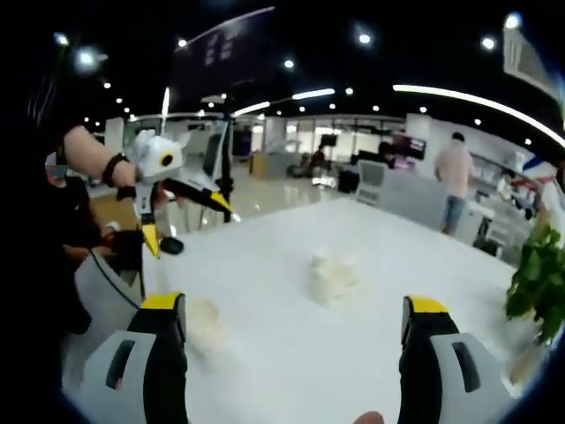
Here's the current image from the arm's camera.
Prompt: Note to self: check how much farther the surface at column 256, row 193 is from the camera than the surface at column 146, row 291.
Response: ~381.2 cm.

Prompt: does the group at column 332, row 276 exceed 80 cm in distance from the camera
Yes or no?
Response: No.

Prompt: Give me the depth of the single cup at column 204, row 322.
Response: ~20.5 cm.

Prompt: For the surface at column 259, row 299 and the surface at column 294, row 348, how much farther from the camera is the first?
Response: ~11.0 cm.

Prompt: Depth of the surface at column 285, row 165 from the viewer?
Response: ~530.1 cm.

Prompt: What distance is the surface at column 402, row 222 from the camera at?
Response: ~91.8 cm.

